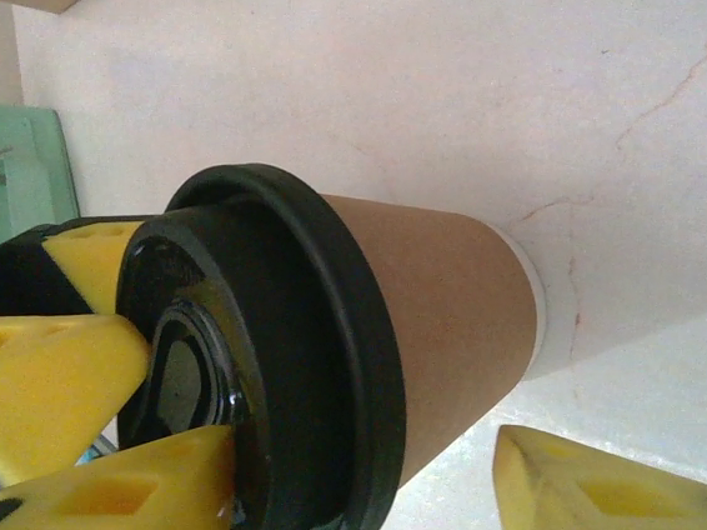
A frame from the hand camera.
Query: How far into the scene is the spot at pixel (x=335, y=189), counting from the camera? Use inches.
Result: About 8.3 inches
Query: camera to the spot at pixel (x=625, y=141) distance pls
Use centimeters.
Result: About 12.6 centimeters
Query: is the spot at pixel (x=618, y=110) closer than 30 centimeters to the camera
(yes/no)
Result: Yes
